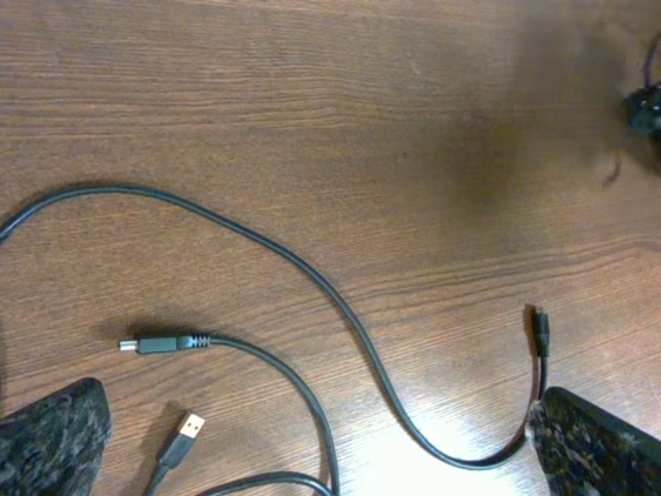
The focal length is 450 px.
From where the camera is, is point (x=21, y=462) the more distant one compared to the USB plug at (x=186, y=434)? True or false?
false

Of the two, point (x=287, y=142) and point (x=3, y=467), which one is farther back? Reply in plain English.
Between point (x=287, y=142) and point (x=3, y=467), the one lying at greater depth is point (x=287, y=142).

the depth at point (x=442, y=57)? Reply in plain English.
The depth of point (x=442, y=57) is 0.435 m.

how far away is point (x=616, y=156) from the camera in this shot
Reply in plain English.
The estimated depth of point (x=616, y=156) from the camera is 0.516 m.

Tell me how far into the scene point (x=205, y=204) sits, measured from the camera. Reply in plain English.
The camera is separated from point (x=205, y=204) by 0.307 m.

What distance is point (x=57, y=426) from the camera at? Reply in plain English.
In camera coordinates, point (x=57, y=426) has a depth of 0.076 m.

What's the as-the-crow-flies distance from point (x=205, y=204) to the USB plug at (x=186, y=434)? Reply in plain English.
Taking depth into account, point (x=205, y=204) and the USB plug at (x=186, y=434) are 0.146 m apart.

